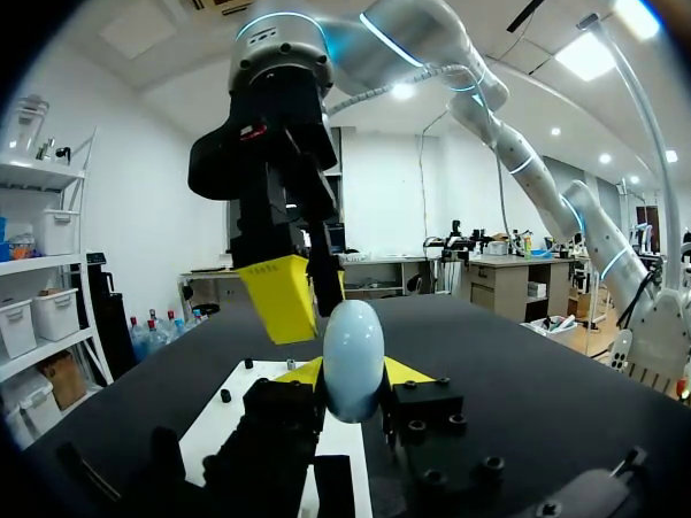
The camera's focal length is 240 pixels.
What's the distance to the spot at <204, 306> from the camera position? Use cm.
Roughly 208.8 cm.

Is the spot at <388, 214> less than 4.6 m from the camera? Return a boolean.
True

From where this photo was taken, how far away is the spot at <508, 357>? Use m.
0.258 m or so.

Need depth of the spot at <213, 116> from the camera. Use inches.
Somewhere near 82.8 in.

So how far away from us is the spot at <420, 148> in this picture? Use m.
Roughly 2.885 m from the viewpoint.

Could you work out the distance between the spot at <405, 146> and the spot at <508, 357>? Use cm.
Close to 314.3 cm.

